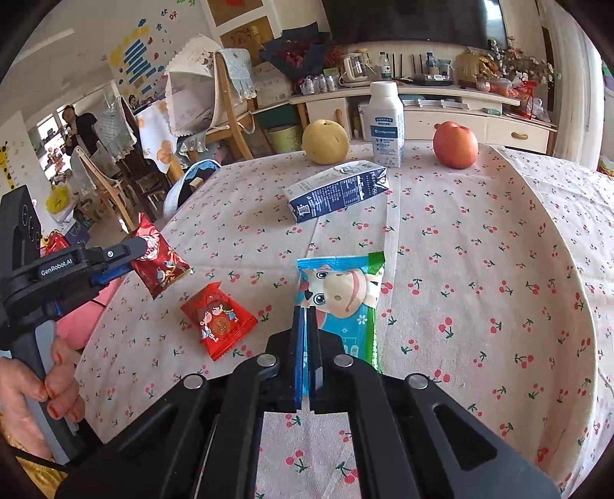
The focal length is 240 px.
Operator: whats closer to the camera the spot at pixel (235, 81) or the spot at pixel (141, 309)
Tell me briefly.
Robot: The spot at pixel (141, 309), it seems.
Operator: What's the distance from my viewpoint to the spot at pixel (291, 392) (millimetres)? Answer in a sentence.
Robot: It's about 67 mm away.
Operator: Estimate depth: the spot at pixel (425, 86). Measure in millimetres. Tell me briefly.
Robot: 986 mm, roughly.
